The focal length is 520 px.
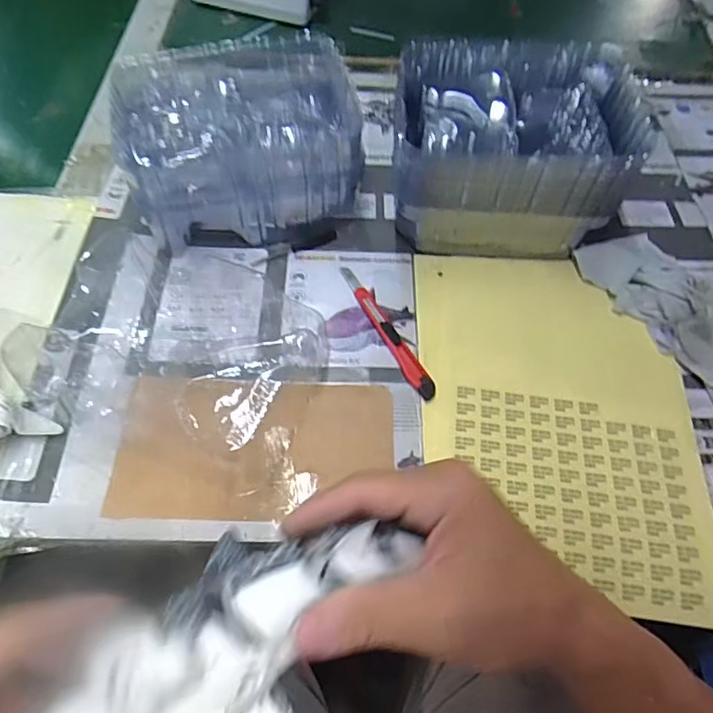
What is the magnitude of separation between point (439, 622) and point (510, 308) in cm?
32.7

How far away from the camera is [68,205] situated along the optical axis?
51.3 cm

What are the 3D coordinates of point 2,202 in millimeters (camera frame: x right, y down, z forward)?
(-348, -151, 516)

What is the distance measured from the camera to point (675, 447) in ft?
1.352

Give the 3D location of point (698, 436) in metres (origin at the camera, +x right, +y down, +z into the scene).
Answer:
(0.275, 0.064, 0.422)

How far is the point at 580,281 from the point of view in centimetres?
49.5

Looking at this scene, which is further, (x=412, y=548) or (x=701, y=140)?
(x=701, y=140)

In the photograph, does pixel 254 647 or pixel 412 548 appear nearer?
pixel 254 647

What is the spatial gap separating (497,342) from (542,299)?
0.244 feet

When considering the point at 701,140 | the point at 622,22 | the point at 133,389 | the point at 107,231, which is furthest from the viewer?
the point at 622,22

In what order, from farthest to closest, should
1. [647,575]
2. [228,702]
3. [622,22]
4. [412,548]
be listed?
[622,22] > [647,575] > [412,548] > [228,702]

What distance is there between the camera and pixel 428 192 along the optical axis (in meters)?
0.447

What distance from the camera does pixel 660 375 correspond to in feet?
1.471

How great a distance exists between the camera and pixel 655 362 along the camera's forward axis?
45.3cm

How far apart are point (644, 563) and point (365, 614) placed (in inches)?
9.76

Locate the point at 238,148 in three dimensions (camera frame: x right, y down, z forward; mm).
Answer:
(-101, -178, 449)

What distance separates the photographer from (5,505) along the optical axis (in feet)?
1.203

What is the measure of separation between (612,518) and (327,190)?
0.350m

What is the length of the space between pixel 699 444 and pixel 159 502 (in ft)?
1.377

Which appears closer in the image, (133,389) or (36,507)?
(36,507)

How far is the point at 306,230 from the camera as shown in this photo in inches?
20.11

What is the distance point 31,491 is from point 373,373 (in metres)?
0.267

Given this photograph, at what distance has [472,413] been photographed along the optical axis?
0.420m
